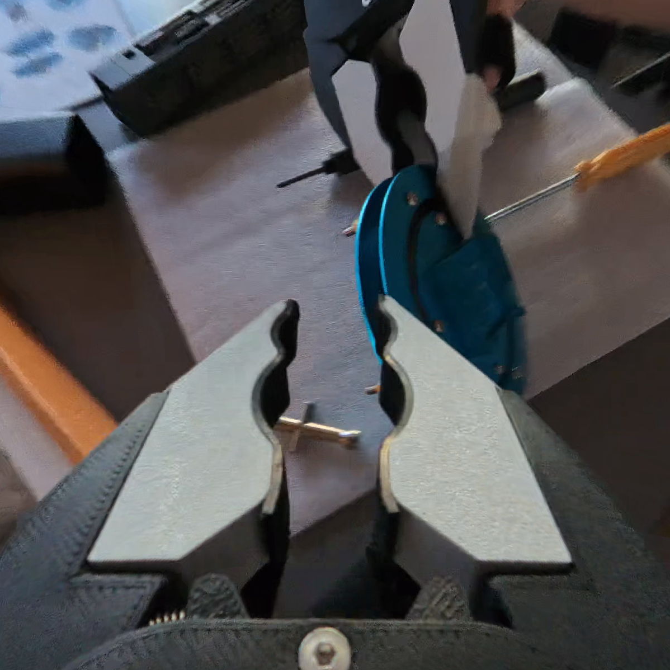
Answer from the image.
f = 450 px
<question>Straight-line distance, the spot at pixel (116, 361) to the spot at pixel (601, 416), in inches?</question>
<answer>10.4</answer>
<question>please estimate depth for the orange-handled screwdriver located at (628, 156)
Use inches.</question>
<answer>10.7</answer>
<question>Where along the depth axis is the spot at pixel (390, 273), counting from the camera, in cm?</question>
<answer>17.1</answer>
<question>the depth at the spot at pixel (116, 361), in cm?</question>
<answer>25.7</answer>
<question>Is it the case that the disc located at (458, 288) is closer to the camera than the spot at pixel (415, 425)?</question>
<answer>Nope.</answer>
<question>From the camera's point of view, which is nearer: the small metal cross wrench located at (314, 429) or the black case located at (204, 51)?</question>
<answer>small metal cross wrench</answer>
